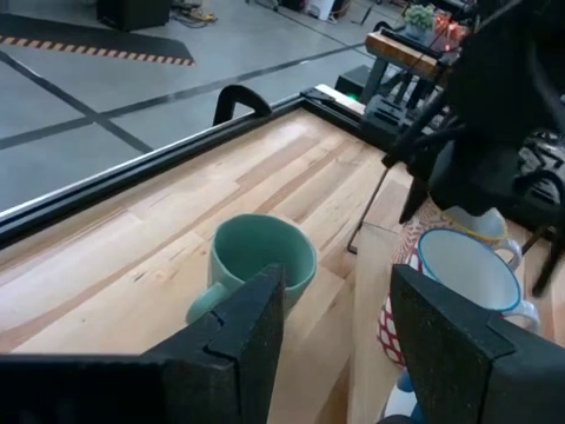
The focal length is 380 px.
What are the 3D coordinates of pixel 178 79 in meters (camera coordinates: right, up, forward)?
(-0.756, 0.970, 2.853)

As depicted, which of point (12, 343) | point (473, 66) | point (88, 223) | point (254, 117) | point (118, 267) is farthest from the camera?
point (254, 117)

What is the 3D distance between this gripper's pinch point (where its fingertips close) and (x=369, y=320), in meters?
0.27

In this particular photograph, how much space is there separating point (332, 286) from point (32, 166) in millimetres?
1765

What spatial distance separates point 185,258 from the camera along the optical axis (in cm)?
41.7

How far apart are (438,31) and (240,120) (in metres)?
1.51

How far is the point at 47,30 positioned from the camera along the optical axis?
2.85 meters

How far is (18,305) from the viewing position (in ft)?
1.09

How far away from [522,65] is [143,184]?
1.387ft

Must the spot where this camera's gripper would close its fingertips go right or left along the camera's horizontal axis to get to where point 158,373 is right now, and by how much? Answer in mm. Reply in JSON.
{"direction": "left", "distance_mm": 29}

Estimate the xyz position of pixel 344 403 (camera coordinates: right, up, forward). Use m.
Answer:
(0.056, -0.171, 0.335)

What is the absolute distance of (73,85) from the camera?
2.38 meters

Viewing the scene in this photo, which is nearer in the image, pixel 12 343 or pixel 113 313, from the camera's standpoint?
pixel 12 343

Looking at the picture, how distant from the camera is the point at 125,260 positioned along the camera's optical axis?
0.39 metres

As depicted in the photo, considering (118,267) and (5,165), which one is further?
(5,165)

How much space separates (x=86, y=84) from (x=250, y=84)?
1.22 meters

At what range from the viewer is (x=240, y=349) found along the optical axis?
61 mm

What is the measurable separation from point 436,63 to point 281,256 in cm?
158.1

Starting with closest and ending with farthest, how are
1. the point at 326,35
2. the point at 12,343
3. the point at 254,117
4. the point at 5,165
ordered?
the point at 12,343 → the point at 254,117 → the point at 5,165 → the point at 326,35

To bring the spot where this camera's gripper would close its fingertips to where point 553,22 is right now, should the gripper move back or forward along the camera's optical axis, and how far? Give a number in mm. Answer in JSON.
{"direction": "forward", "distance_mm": 74}

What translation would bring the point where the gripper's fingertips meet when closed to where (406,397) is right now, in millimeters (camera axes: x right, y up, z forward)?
(66, -105, 140)

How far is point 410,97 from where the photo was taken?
112.89 inches

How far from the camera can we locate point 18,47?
253.8 cm

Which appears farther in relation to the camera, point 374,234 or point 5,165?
point 5,165

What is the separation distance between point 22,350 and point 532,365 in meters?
0.36

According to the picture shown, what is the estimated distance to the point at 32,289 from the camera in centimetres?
34.6

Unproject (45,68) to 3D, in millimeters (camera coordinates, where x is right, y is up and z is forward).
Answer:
(-1456, 881, 2443)
